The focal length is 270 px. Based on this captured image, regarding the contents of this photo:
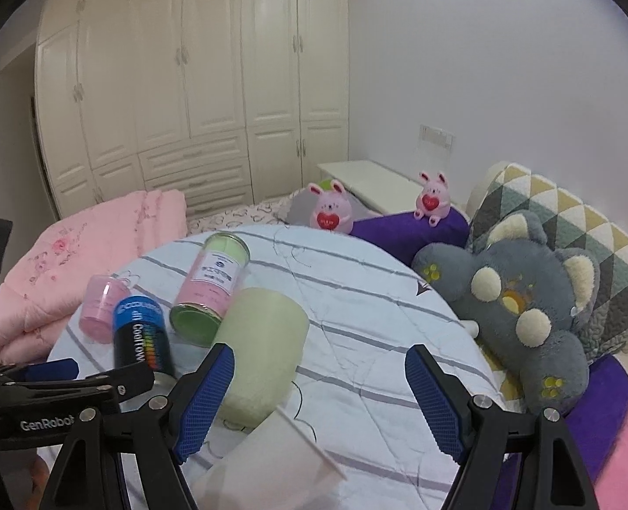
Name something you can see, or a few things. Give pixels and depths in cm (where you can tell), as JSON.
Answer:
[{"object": "patterned pillow", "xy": [586, 240]}, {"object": "white paper cup", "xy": [270, 473], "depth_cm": 11.6}, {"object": "grey plush bear", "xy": [516, 302], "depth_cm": 52.9}, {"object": "table", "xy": [367, 310], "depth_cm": 30.4}, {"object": "pale green cup", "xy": [261, 350], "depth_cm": 19.2}]

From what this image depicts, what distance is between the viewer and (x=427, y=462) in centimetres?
15.4

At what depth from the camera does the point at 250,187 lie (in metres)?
1.964

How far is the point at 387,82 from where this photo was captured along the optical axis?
1.375 meters

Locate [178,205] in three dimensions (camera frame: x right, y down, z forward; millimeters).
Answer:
(-702, -271, 1269)

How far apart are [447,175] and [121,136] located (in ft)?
6.654

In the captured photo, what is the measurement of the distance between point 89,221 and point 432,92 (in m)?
1.799

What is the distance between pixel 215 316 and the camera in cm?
24.1

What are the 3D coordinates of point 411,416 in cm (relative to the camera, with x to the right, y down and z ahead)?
(8.4, 13.8, 19.2)

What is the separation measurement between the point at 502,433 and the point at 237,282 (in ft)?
0.940

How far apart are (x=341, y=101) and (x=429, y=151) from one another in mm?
957

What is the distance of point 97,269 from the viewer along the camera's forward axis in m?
0.692

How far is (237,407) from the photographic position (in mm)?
163

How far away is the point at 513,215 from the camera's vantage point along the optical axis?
2.053 feet

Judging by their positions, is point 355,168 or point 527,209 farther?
point 355,168

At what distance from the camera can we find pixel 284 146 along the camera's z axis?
1.896m

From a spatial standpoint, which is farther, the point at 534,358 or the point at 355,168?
the point at 355,168

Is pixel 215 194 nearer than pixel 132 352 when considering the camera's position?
No
